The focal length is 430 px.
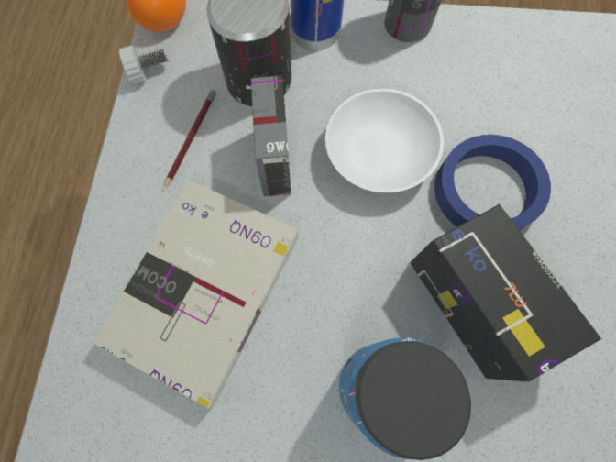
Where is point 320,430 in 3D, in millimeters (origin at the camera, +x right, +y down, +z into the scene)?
(10, 174, 382)

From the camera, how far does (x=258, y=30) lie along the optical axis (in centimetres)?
37.2

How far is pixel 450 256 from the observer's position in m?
0.349

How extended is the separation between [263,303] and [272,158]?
13.4 cm

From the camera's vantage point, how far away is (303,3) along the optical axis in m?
0.436

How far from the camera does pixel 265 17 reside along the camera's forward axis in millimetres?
376

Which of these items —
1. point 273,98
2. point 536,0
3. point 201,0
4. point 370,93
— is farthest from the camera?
point 536,0

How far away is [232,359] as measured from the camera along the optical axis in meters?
0.372

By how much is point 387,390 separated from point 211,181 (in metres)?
0.273

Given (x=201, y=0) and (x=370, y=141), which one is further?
(x=201, y=0)

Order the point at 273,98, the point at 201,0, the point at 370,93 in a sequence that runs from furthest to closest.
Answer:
the point at 201,0 > the point at 370,93 > the point at 273,98

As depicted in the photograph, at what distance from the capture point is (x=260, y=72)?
41.8 cm

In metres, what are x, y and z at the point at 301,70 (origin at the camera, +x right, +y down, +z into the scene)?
(-0.009, -0.181, 0.491)

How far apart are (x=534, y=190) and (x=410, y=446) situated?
0.907 feet

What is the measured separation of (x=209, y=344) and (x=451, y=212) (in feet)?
0.839

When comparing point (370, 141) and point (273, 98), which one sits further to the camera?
point (370, 141)

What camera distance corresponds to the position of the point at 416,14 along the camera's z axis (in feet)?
1.503

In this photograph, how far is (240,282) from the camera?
1.283 feet

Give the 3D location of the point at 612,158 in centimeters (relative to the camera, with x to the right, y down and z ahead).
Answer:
(30.1, -7.2, 46.1)

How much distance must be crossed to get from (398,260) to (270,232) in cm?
12.6

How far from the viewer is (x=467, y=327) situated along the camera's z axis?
37.8cm

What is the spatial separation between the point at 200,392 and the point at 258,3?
0.342 m
